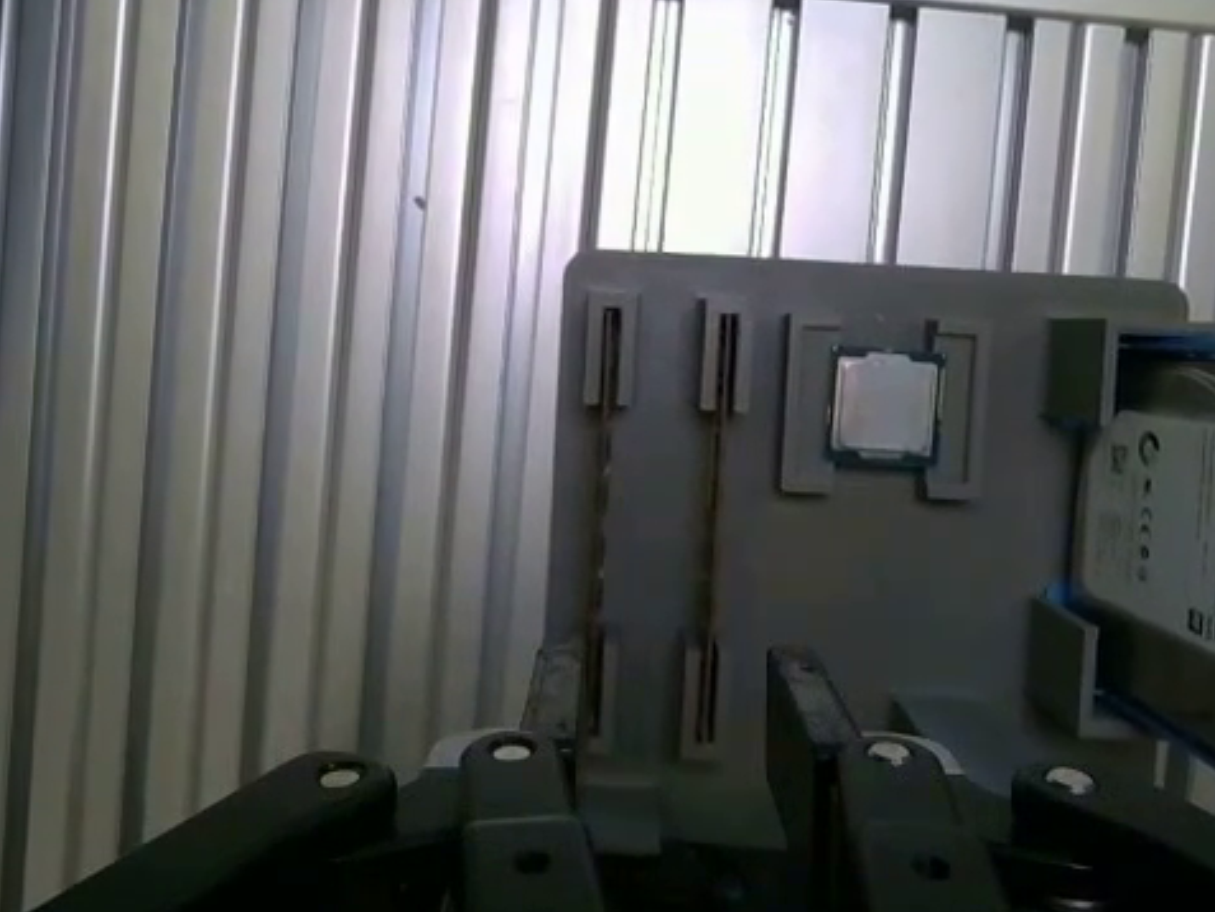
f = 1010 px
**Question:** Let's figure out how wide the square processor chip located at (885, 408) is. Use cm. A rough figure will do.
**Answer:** 3 centimeters

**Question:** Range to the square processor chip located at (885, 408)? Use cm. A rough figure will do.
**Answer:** 32 centimeters

